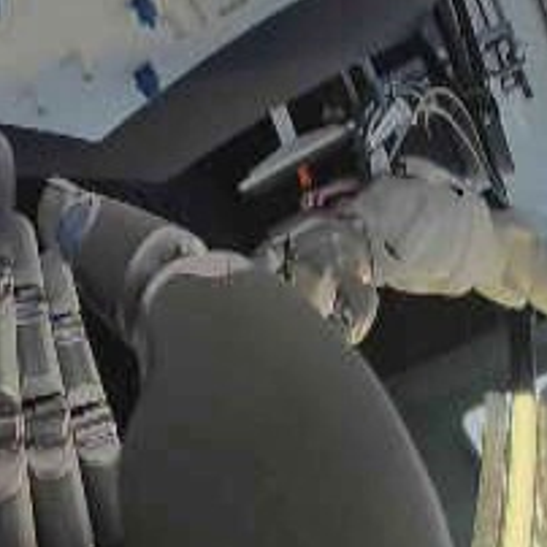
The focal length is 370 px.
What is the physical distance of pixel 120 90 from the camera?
1.015 feet

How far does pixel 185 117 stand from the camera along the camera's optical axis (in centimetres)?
49.3

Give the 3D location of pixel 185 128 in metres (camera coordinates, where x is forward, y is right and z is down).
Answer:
(0.538, -0.127, -0.181)

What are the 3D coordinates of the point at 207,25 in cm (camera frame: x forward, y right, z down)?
(29.8, -4.8, -17.7)

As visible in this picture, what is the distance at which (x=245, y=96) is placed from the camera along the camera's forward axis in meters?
0.55

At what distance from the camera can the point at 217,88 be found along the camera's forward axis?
46.1cm

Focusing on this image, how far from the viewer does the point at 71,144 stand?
0.35 metres

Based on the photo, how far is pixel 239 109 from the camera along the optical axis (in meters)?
0.60

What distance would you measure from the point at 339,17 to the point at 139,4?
0.31 metres

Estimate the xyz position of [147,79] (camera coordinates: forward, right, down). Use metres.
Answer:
(0.296, -0.102, -0.141)

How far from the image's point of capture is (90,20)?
200 millimetres

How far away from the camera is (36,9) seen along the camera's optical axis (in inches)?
6.21

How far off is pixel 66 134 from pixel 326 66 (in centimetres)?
46.5

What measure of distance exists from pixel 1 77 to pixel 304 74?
1.684 feet

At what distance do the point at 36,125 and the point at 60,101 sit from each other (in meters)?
0.03

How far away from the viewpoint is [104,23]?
0.21m
